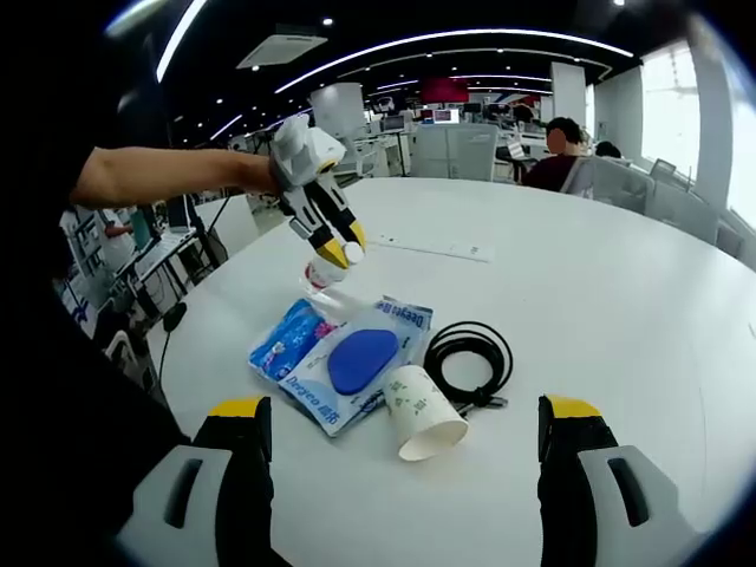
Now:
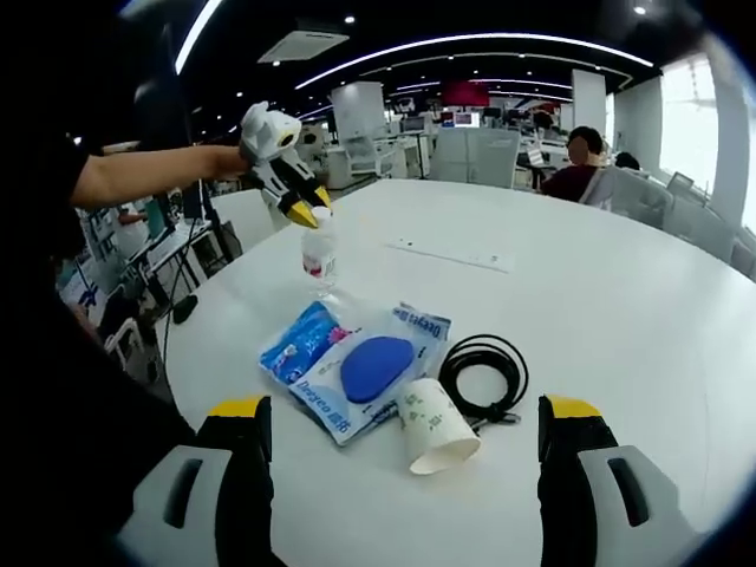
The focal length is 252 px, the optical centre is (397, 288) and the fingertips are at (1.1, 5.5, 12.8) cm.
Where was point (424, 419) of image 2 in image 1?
[409, 404]
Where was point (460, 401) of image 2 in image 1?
[445, 386]
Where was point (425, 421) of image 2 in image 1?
[410, 405]
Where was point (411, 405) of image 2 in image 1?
[396, 391]
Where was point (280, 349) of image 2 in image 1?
[268, 346]
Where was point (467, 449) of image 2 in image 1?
[454, 433]
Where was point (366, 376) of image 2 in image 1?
[353, 368]
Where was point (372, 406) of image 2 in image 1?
[360, 397]
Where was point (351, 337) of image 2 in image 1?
[337, 331]
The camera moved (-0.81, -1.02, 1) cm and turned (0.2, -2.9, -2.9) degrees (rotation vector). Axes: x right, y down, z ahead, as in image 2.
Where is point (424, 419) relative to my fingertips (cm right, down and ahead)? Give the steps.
In image 1: (409, 404)
Lens distortion: too large to triangulate
Depth ~ 20.5 cm
Right of the camera ~ 2.4 cm
Down from the camera ~ 11.9 cm
From the fingertips = (right, down, depth) - fingertips = (2.4, 11.9, 20.5) - (1.1, 5.5, 12.8) = (1.3, 6.4, 7.7) cm
Would the fingertips close on that exact spot? no
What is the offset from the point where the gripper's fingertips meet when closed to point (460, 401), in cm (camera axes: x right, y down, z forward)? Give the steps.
In image 1: (445, 386)
Lens distortion: too large to triangulate
Depth ~ 26.2 cm
Right of the camera ~ 7.2 cm
Down from the camera ~ 12.9 cm
From the fingertips = (right, down, depth) - fingertips = (7.2, 12.9, 26.2) - (1.1, 5.5, 12.8) = (6.1, 7.4, 13.4) cm
Would the fingertips close on that exact spot? no
